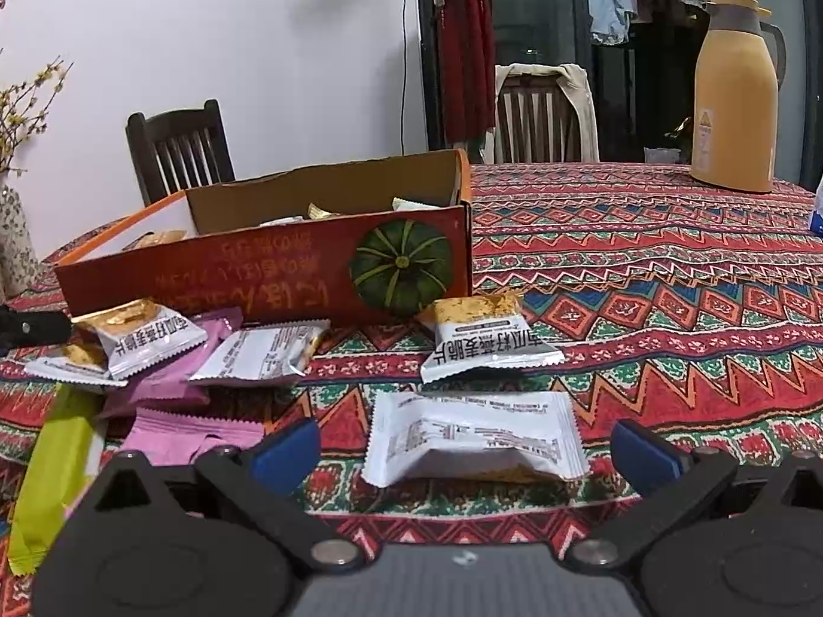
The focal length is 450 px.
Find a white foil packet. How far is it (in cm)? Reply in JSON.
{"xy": [494, 437], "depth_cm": 15.2}
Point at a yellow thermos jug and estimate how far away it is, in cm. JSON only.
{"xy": [736, 75], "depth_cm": 47.2}
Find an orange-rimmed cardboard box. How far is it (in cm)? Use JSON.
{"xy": [371, 264], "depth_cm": 23.9}
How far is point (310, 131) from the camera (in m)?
1.798
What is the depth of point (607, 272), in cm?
31.0
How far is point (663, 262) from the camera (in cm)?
31.5
